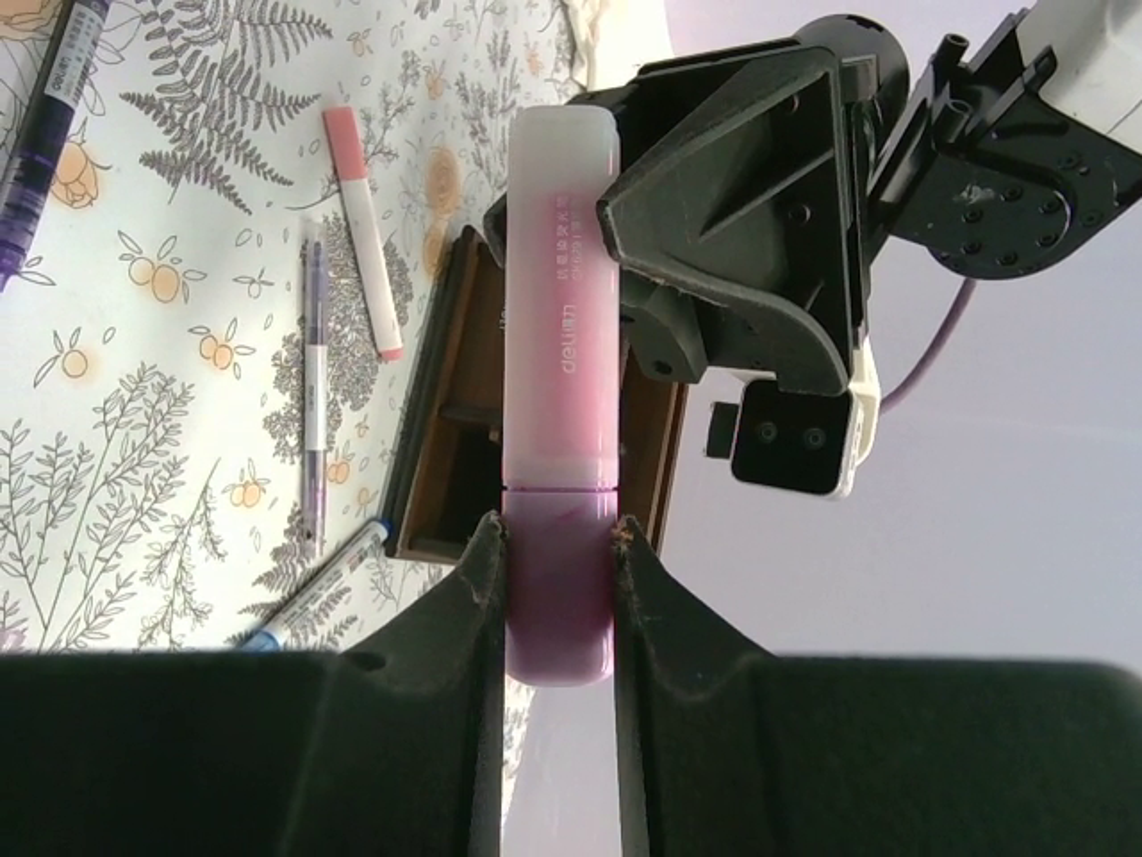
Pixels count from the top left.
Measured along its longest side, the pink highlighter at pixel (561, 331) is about 11.4 cm.
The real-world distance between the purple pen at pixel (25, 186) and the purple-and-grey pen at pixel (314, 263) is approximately 12.3 cm.
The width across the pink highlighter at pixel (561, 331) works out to 2.3 cm.
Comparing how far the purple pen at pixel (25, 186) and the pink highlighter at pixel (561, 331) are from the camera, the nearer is the pink highlighter.
